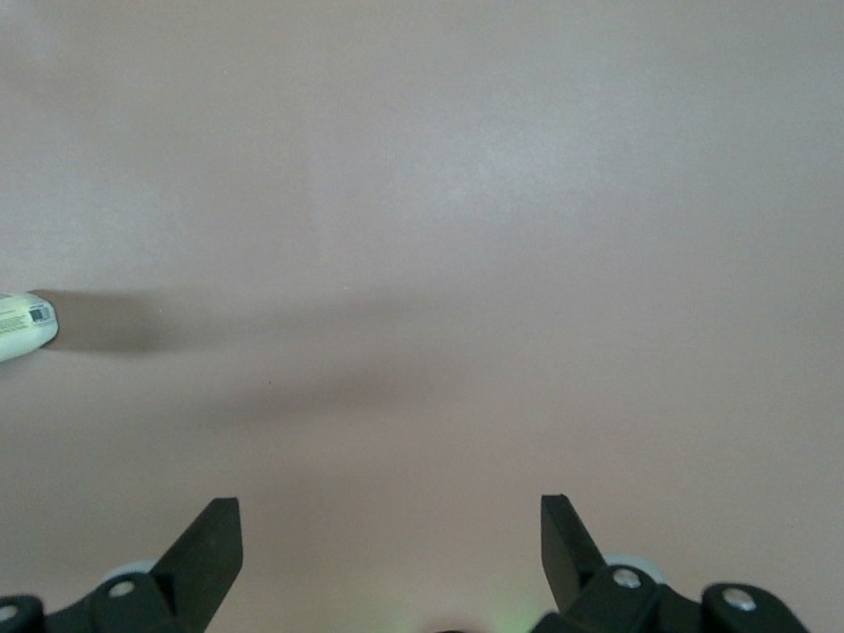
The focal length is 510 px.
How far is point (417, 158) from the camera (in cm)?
59.3
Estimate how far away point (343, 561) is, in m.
0.689
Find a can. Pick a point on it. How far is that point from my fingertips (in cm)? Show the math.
Where the fingertips would meet: at (391, 504), depth: about 16.4 cm
Can: at (23, 326), depth: about 56.0 cm
Ahead = object depth - fingertip depth = 56.0 - 16.4 = 39.6 cm
Right of the fingertips: about -43.5 cm
Down from the fingertips: about -5.1 cm
Total distance = sqrt(ahead^2 + right^2 + down^2) = sqrt(39.6^2 + (-43.5)^2 + (-5.1)^2) = 59.0 cm
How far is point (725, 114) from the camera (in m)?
0.581
